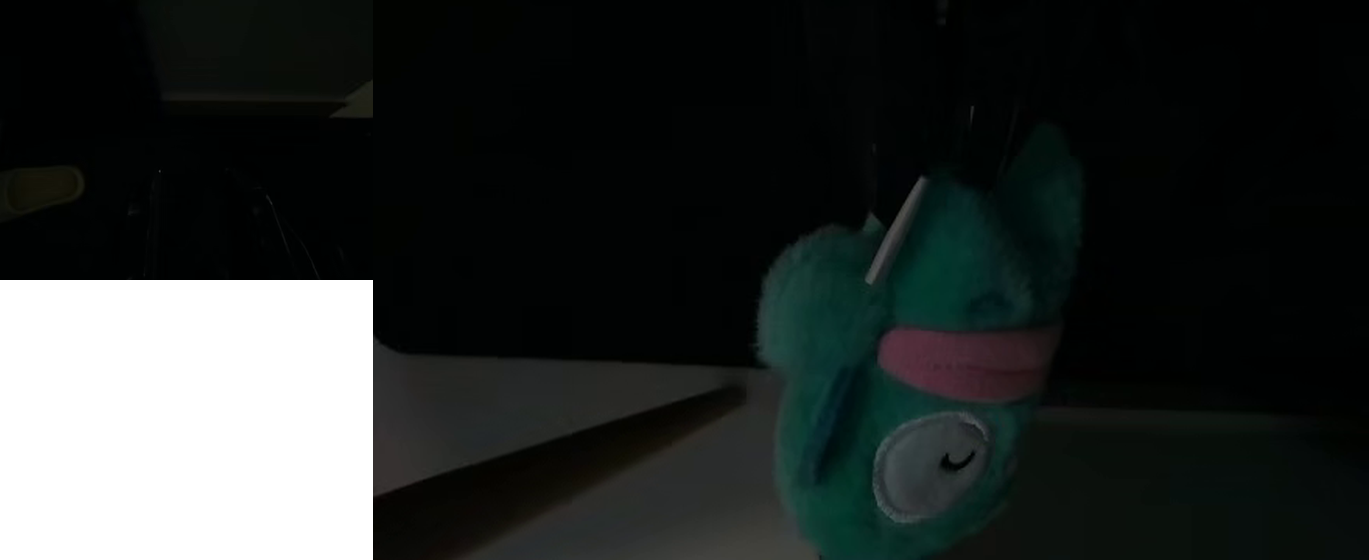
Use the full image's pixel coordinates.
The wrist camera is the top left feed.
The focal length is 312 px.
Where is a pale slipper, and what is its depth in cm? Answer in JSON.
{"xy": [23, 194], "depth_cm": 64.3}
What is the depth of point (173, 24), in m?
0.455
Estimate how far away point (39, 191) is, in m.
0.664
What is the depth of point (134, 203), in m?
0.080
